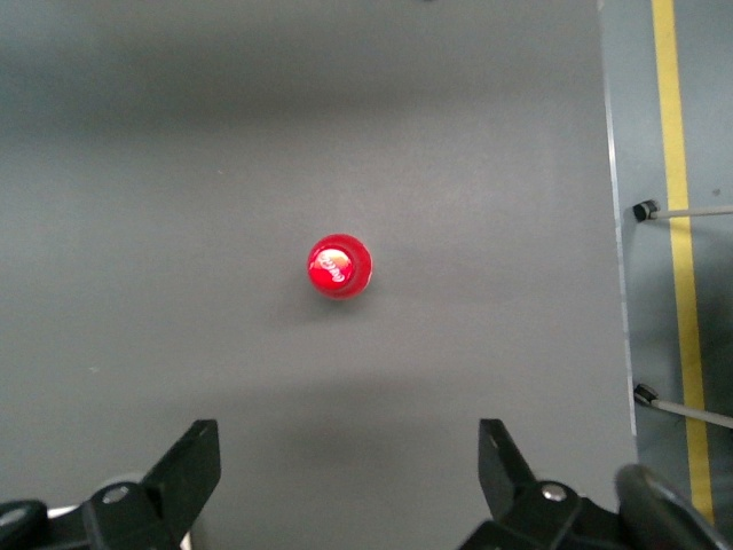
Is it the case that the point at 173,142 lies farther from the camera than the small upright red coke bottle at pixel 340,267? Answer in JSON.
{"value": true}
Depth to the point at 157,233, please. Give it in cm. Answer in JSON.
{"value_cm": 43.8}
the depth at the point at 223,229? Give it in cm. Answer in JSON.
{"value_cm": 44.0}
